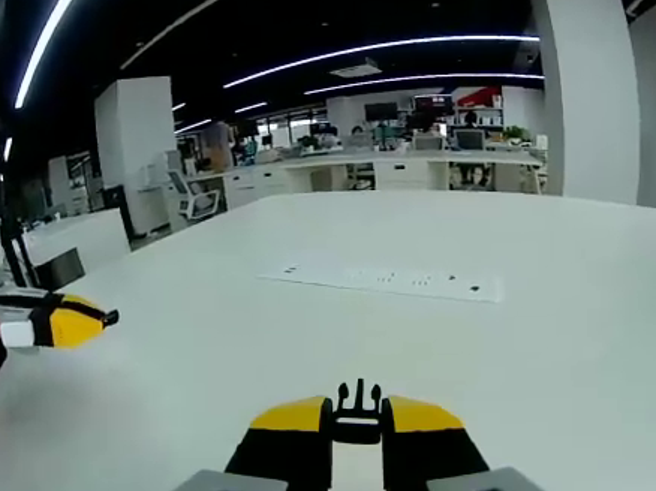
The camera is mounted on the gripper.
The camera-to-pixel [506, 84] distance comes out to 13.4 ft.
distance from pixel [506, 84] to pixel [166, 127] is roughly 17.6 ft
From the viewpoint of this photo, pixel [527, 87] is 12.9 ft away.
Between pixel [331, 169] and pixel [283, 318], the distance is 9.3 ft.
